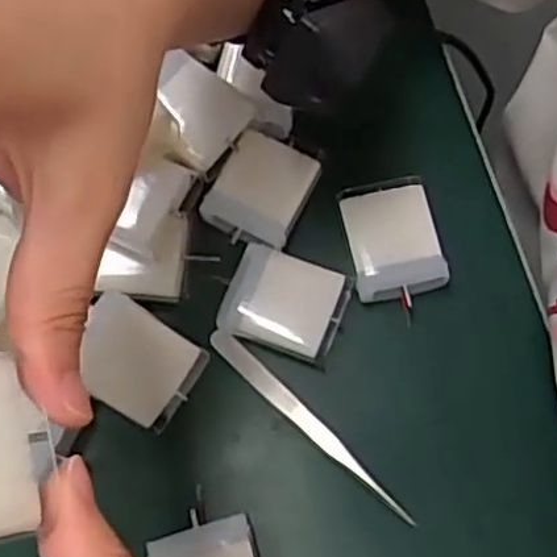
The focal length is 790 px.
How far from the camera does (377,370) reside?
35.7 cm

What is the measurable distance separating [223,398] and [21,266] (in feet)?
0.58

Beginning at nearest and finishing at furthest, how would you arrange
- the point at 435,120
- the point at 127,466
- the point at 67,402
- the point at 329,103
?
the point at 67,402 < the point at 329,103 < the point at 127,466 < the point at 435,120

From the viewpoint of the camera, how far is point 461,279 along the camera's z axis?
35.8 centimetres

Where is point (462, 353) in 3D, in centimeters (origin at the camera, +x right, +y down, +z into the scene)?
(8.4, 3.4, 35.4)

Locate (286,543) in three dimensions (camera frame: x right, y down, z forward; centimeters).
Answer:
(0.3, 11.4, 33.8)

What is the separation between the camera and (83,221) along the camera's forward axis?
0.629ft

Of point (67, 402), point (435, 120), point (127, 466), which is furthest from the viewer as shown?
point (435, 120)

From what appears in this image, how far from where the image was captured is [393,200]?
0.36 metres

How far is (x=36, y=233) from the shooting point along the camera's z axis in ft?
0.61

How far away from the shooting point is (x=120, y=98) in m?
0.20

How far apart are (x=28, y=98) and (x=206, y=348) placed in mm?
188

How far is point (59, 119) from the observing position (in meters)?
0.19

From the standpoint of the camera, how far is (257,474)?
0.34 m

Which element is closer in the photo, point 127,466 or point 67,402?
point 67,402

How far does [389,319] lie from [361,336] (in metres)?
0.01

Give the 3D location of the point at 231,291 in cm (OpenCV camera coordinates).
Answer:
(-2.1, 0.6, 35.4)

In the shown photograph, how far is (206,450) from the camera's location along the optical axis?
34.5 centimetres

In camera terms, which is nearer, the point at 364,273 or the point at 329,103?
the point at 329,103

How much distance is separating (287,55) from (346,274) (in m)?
0.11

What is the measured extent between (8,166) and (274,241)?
18.4cm

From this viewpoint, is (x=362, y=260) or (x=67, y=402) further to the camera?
(x=362, y=260)

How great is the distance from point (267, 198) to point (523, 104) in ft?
0.41
